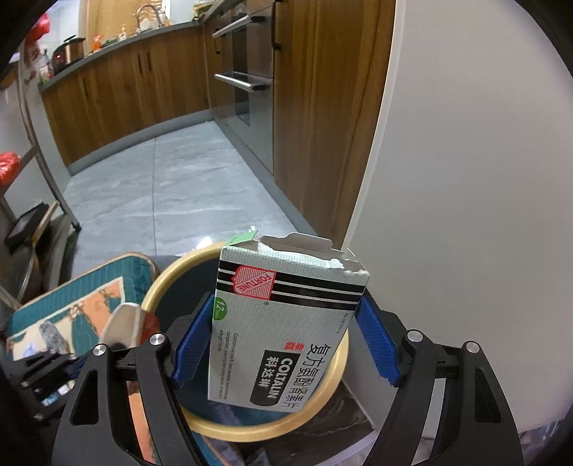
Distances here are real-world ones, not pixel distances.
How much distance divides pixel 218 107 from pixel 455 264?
4.393 ft

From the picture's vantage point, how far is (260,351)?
10.6 centimetres

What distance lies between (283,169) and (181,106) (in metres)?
1.163

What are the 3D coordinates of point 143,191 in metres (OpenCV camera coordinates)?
(-0.648, -0.205, 0.826)

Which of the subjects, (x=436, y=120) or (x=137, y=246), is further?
(x=137, y=246)

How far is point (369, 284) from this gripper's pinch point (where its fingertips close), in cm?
12.9

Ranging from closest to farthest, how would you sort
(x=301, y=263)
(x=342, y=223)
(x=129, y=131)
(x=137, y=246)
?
(x=301, y=263) < (x=342, y=223) < (x=137, y=246) < (x=129, y=131)

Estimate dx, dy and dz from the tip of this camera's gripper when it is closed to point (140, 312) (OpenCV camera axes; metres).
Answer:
(-0.110, 0.019, 0.001)

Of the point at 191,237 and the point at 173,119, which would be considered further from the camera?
the point at 173,119

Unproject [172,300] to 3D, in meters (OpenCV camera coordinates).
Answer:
(-0.163, 0.090, 0.274)

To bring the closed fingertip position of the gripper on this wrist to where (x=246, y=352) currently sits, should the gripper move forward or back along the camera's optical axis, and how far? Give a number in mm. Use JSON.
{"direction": "back", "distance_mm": 24}

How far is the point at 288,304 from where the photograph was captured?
0.319 feet

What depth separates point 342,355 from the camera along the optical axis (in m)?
0.207

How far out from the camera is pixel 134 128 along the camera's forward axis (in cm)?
110.1

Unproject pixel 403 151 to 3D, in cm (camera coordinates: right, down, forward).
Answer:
(8.1, -6.0, 13.1)

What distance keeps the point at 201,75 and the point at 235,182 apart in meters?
0.962

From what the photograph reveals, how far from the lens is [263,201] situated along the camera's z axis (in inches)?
30.56

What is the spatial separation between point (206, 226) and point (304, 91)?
50.9 centimetres

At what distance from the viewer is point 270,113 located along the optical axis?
0.534m

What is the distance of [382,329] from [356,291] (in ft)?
0.080

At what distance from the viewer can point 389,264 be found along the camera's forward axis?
0.606 ft

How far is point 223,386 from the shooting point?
0.115 m

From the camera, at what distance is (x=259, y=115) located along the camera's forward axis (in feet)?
1.986

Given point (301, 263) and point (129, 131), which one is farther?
point (129, 131)

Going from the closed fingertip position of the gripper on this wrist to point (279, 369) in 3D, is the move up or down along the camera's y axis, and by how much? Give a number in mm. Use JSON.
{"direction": "down", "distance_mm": 39}

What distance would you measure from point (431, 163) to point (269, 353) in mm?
149

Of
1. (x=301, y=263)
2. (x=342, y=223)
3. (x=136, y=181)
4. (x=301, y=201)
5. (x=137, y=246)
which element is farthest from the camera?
(x=136, y=181)
